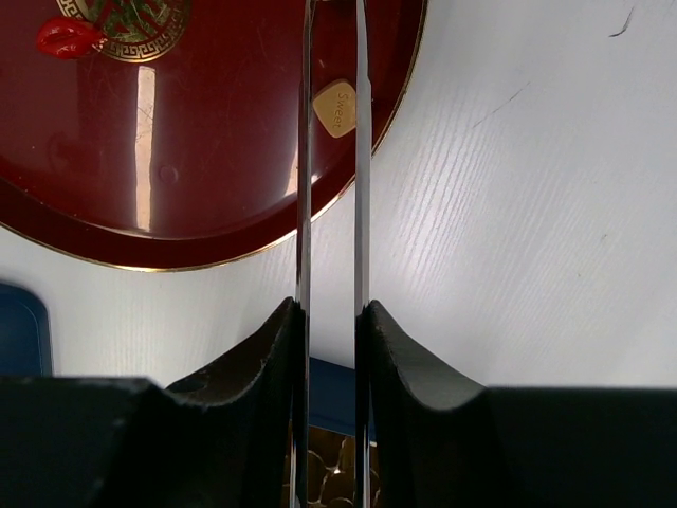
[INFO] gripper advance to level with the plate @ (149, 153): 12cm.
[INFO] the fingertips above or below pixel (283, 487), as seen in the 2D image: Above.
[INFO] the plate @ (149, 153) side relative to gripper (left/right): Left.
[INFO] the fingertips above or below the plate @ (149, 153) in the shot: Below.
